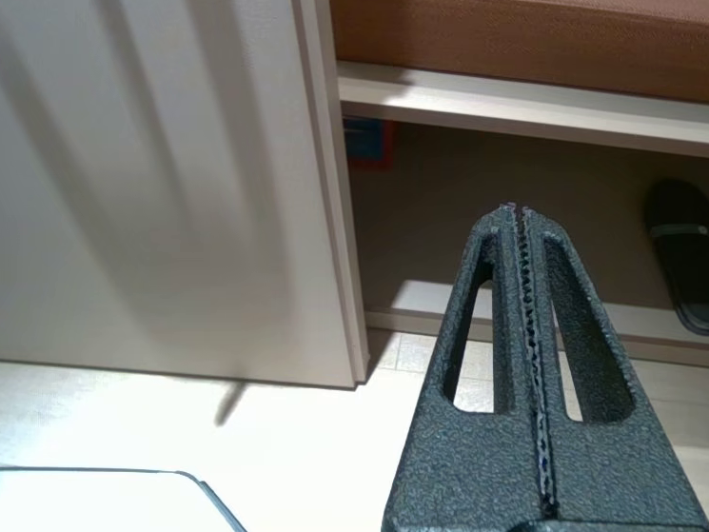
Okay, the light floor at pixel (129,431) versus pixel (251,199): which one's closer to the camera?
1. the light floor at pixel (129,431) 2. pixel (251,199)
2
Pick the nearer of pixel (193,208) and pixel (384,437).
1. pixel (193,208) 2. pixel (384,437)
1
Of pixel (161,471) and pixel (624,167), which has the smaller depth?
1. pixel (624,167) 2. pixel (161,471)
2
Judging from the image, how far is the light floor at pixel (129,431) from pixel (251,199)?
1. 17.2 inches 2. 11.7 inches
1
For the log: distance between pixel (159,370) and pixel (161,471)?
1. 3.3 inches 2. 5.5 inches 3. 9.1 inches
2
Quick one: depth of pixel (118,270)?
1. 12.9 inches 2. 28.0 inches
2
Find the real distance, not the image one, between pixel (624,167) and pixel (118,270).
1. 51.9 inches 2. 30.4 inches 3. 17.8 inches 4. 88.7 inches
2
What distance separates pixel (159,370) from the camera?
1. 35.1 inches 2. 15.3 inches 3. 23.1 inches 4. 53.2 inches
1
